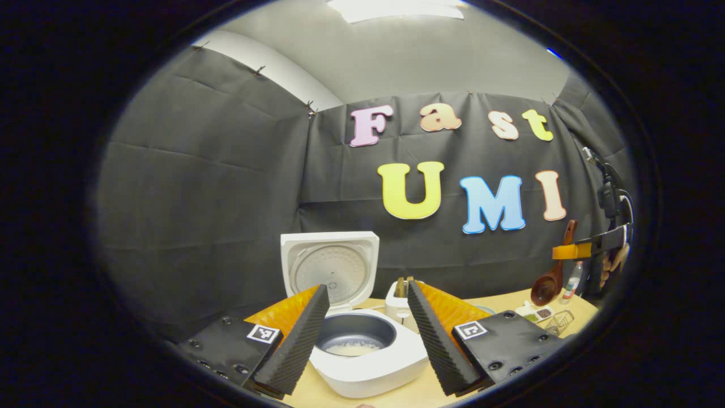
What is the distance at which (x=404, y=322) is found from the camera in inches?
19.20

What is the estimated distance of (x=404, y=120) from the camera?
1.03 metres

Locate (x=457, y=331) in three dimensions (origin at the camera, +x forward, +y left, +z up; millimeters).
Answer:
(61, -48, -72)

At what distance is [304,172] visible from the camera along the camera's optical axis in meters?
1.24

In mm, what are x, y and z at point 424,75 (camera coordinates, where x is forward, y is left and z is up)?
(1836, -882, 2166)

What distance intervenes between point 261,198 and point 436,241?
98.3 centimetres

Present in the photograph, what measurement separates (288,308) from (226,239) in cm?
83.7

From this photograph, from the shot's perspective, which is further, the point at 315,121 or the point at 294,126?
the point at 315,121

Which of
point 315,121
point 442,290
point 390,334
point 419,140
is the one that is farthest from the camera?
point 315,121

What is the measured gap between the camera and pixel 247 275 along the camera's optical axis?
0.74 meters

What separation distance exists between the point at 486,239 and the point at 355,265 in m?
0.69

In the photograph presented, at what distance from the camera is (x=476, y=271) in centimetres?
74.2

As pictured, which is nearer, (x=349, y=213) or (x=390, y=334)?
(x=390, y=334)

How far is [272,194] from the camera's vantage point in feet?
3.21

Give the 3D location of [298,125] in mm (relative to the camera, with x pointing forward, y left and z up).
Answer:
(1191, 502, 711)

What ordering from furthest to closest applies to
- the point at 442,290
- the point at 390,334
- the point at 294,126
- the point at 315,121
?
1. the point at 315,121
2. the point at 294,126
3. the point at 442,290
4. the point at 390,334

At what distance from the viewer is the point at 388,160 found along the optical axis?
1024 mm

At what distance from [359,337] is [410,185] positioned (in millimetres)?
839

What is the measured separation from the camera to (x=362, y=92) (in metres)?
2.53

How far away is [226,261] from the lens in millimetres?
643

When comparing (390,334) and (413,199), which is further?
(413,199)

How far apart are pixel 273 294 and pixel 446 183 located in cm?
121.8

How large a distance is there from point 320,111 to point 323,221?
1058 mm
